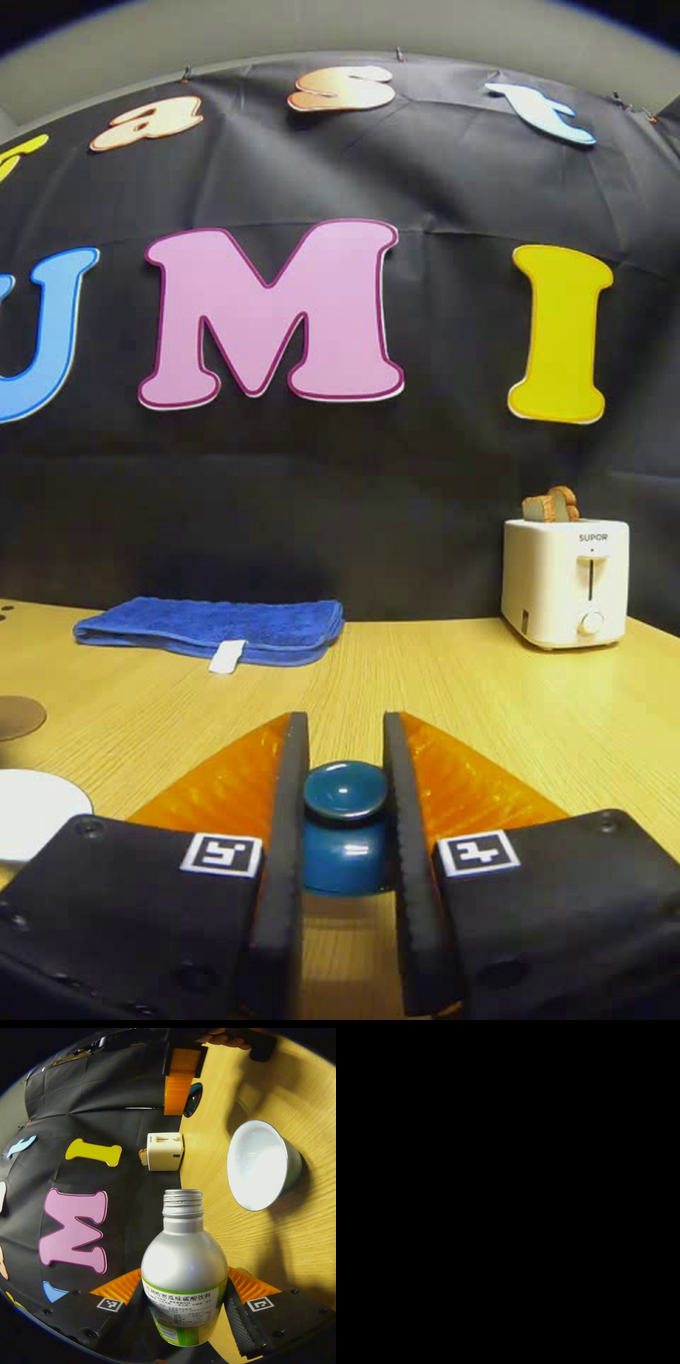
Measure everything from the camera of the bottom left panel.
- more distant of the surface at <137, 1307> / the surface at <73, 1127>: the surface at <73, 1127>
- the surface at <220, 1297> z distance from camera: 75 mm
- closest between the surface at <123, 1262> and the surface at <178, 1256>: the surface at <178, 1256>
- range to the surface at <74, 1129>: 593 mm
